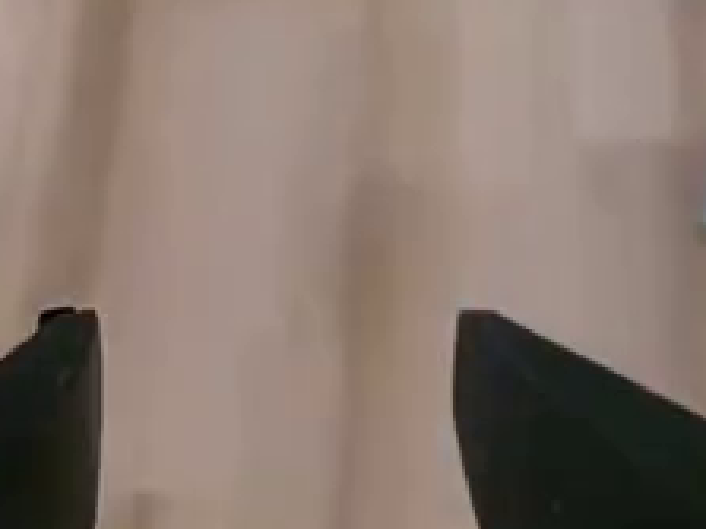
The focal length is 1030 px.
the point at column 188, row 156 further than 900 mm from cam
Answer in JSON.
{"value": false}
So which is further, the point at column 118, row 1 or the point at column 501, row 470? Answer in JSON.
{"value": "point at column 118, row 1"}
How far does the point at column 20, row 305 lie from the point of view of this shot? Measure in millimeters. A rough figure will do. Answer in JSON.
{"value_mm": 442}
How much distance separates the camera from the point at column 118, row 369? Measure in millimeters. A rough figure will do. Answer in JSON.
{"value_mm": 429}
Report the depth value at the point at column 163, row 381. Measure in millimeters. A rough figure will do. Answer in JSON.
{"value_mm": 426}
Looking at this photo, what's the depth of the point at column 23, row 182? Measure in millimeters. A rough figure will do. Answer in JSON.
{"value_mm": 463}
